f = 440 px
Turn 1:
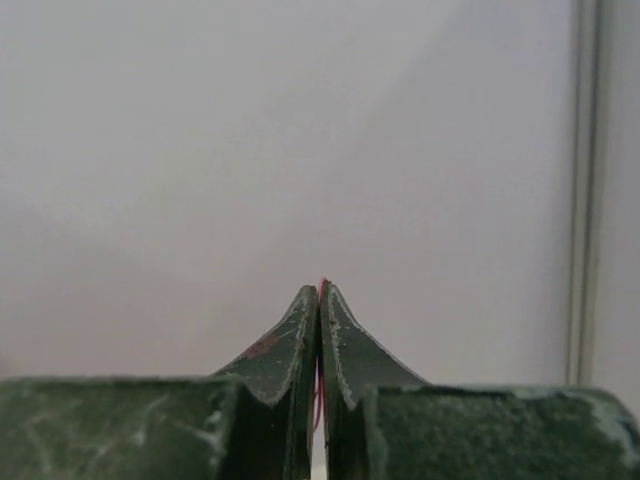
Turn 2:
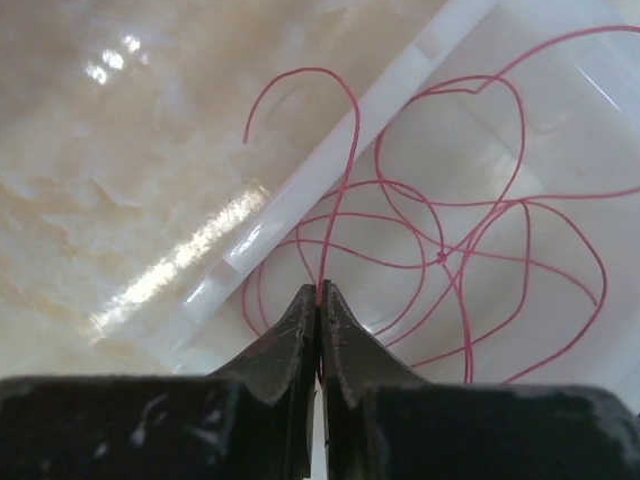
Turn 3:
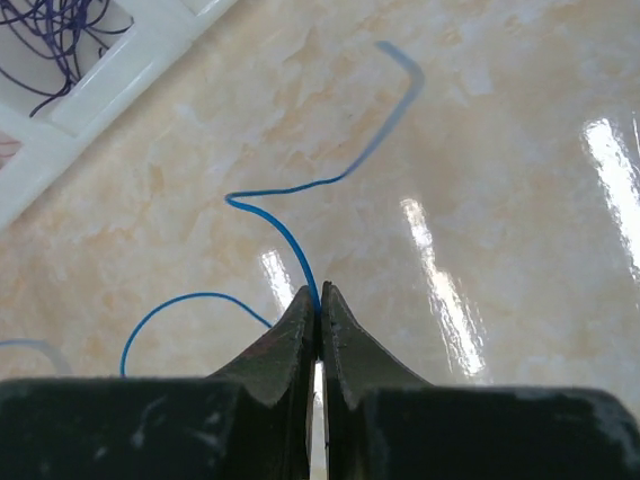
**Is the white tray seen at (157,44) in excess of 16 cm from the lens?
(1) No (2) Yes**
(2)

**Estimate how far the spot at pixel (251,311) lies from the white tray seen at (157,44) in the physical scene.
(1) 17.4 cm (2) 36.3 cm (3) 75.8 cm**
(1)

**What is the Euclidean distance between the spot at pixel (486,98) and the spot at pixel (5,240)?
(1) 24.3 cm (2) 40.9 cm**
(2)

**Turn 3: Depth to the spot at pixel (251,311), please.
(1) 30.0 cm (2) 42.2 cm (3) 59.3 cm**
(1)

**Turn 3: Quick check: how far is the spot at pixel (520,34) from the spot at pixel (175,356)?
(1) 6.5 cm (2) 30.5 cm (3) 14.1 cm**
(2)

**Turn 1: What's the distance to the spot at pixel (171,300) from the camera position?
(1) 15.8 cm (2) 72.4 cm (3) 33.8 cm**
(2)

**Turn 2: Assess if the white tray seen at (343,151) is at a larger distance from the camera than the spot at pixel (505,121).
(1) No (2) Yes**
(1)

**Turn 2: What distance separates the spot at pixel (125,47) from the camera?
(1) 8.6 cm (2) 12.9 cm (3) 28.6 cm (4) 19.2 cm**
(4)

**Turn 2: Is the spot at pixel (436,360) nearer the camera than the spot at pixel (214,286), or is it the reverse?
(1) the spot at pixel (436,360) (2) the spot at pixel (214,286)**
(2)

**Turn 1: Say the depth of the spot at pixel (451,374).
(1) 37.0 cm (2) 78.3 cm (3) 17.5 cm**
(2)

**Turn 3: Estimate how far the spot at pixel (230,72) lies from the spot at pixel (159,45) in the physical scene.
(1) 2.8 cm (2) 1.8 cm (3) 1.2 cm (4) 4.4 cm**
(4)

